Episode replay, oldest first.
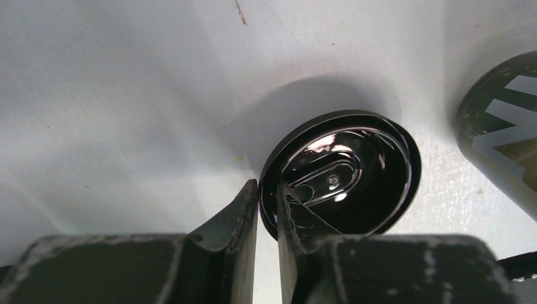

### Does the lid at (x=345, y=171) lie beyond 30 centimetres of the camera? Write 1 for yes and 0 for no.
0

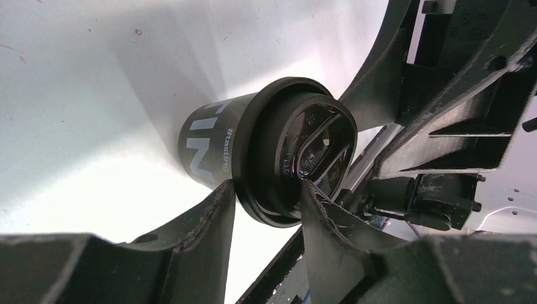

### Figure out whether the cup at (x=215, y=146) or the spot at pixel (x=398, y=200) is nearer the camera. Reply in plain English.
The cup at (x=215, y=146).

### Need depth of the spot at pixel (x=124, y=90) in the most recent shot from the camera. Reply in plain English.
Estimated at 17.8 centimetres.

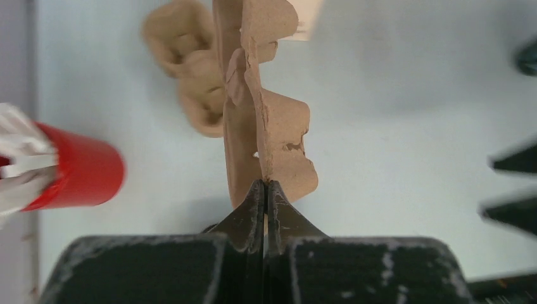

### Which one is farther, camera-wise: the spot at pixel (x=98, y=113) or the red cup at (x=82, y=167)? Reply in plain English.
My answer is the spot at pixel (x=98, y=113).

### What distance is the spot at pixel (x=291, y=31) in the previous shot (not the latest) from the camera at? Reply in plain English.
The camera is 29.7 centimetres from the spot at pixel (x=291, y=31) in the previous shot (not the latest).

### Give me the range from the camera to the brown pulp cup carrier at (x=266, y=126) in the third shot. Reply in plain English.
Close to 15.3 centimetres.

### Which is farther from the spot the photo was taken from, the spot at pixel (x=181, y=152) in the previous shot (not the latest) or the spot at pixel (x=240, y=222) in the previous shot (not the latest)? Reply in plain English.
That would be the spot at pixel (x=240, y=222) in the previous shot (not the latest).

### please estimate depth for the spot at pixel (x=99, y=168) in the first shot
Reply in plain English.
15.0 centimetres from the camera.

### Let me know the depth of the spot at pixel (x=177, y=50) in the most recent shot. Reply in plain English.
Roughly 44.2 centimetres.

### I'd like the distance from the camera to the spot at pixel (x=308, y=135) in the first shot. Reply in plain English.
Its depth is about 14.2 centimetres.

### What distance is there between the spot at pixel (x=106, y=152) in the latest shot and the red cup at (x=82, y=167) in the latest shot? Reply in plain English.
~7.5 centimetres

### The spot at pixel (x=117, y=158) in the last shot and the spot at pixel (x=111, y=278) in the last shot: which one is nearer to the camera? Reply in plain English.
The spot at pixel (x=111, y=278) in the last shot sits closer.

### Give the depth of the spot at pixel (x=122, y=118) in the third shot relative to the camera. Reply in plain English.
Close to 45.8 centimetres.

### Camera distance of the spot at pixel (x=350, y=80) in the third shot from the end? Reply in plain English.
Close to 14.0 centimetres.

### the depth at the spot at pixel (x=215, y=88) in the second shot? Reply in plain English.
Approximately 23.0 centimetres.

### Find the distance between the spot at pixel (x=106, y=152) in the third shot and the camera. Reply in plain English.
40.5 centimetres or so.

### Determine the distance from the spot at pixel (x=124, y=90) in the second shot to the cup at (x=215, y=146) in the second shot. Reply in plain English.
Estimated: 7.6 centimetres.

